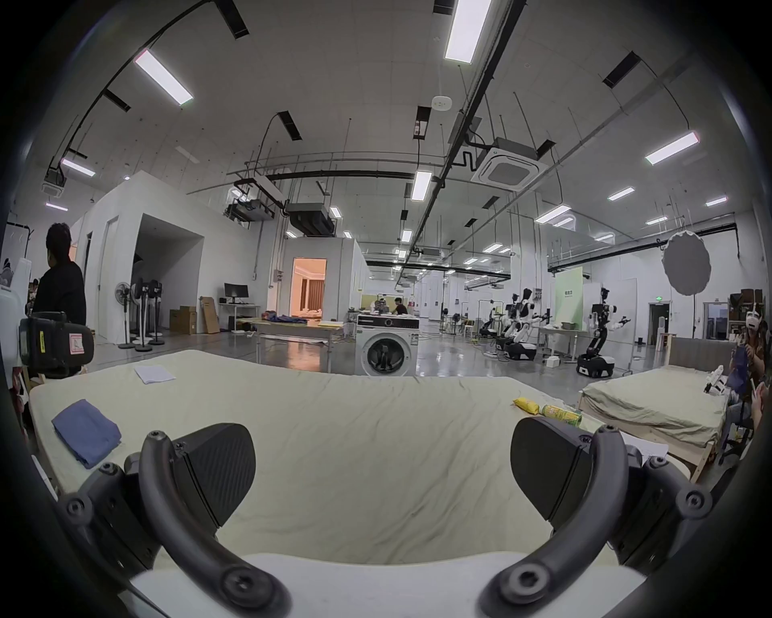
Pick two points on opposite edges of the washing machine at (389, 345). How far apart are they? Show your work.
Real span ≈ 57.8 cm
Opposite edges: (355, 344), (417, 346)
Span in the image = √((417 − 355)² + (346 − 344)²) = 62 px
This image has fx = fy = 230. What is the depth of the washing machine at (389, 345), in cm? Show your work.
Distance = focal length × real span / span in the image = 230 × 57.8 / 62 = 214.4 cm
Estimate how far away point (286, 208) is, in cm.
538.8
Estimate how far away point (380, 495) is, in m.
0.35
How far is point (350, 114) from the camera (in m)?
4.01
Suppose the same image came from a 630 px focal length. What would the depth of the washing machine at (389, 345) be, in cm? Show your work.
Distance = focal length × real span / span in the image = 630 × 57.8 / 62 = 587.3 cm
